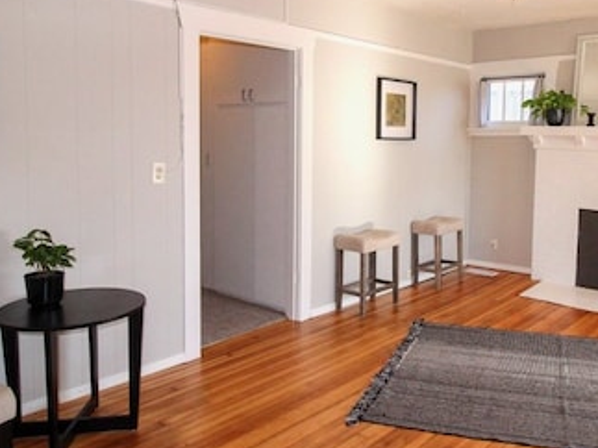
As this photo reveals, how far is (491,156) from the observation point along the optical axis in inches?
232

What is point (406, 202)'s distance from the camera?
17.4 feet

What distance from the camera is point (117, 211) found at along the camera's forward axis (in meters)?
3.42

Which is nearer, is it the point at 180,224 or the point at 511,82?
the point at 180,224

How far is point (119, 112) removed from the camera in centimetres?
335

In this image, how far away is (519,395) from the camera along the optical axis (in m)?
3.11

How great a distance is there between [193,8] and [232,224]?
6.59ft

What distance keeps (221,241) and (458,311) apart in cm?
210

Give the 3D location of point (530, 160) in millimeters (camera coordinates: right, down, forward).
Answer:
(2307, -635, 5565)

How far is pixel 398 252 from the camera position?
16.7ft

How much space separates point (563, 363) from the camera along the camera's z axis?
3473mm

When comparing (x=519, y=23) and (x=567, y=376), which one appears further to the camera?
(x=519, y=23)

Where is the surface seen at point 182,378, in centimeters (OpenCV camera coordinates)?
(-64, 87, 356)

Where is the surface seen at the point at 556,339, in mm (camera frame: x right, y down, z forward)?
(1776, 802, 3886)

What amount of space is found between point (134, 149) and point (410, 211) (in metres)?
2.74

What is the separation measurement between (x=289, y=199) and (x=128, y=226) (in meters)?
1.32

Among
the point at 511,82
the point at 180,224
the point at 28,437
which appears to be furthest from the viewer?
the point at 511,82

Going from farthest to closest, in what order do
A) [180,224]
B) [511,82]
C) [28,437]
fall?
[511,82], [180,224], [28,437]

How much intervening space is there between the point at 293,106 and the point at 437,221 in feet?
6.04

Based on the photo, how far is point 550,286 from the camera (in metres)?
5.21

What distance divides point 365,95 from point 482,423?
2.83 metres

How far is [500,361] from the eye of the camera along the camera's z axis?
11.7ft

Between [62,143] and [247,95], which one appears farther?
[247,95]
